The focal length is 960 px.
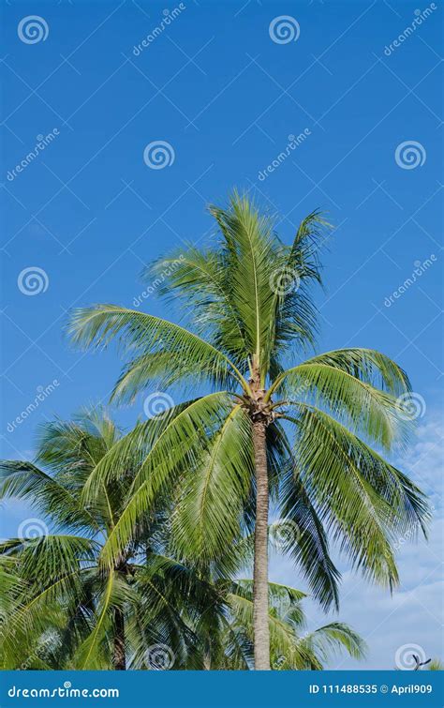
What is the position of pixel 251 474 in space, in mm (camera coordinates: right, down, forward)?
(471, 1930, 15336)

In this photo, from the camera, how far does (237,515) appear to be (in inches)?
580

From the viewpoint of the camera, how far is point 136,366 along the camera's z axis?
15.6m

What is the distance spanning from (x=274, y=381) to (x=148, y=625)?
21.3 ft

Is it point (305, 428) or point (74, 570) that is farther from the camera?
point (74, 570)

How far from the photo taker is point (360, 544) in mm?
14344

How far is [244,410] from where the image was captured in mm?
14938

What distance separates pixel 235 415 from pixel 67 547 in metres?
5.11

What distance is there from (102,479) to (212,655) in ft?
20.0

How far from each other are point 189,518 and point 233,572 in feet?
12.7

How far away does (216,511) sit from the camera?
1390cm

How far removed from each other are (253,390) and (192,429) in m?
1.39

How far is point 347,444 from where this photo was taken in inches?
577

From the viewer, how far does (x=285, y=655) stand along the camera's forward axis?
17250mm

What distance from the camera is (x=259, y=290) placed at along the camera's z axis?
15.8m

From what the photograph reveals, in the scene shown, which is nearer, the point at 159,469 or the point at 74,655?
the point at 159,469

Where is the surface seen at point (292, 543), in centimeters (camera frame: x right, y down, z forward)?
(123, 328, 1664)

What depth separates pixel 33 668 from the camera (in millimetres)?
17547

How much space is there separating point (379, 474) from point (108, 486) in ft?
20.3

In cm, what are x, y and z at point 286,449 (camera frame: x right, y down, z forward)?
(110, 163, 1642)

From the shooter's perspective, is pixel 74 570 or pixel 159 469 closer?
pixel 159 469
